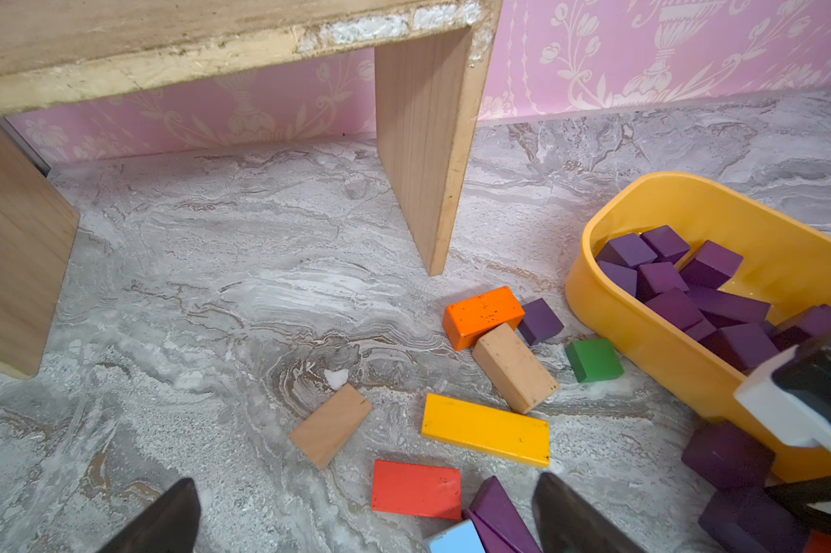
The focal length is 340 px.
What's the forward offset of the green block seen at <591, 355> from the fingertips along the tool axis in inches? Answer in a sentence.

Ignoring sideways offset, the green block seen at <591, 355> is ahead of the fingertips along the approach axis by 6.5 inches.

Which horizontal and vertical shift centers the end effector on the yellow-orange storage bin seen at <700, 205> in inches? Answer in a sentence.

Depth aside, aligning with the yellow-orange storage bin seen at <700, 205> needs a move of 11.9 inches right and 0.7 inches up.

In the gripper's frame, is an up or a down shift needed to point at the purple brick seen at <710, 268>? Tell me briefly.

Shift down.

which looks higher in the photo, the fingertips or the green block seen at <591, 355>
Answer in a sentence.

The green block seen at <591, 355> is higher in the photo.

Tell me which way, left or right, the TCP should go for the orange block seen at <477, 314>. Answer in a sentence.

The side of the gripper that the orange block seen at <477, 314> is on is the right.

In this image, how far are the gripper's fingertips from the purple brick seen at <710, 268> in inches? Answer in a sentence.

The gap from the gripper tips to the purple brick seen at <710, 268> is around 14.4 inches.

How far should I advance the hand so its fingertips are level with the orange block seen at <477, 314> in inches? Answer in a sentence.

Along the tool axis, the orange block seen at <477, 314> sits beyond the tool tip by 7.3 inches.

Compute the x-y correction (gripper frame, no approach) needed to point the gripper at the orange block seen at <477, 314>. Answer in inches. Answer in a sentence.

It's 3.6 inches right and 2.1 inches down in the gripper's frame.

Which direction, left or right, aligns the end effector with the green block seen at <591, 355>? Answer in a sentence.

To center on the green block seen at <591, 355>, the arm must translate right.

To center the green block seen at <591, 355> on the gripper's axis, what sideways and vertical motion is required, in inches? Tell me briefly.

Go 7.2 inches right and 3.0 inches down.

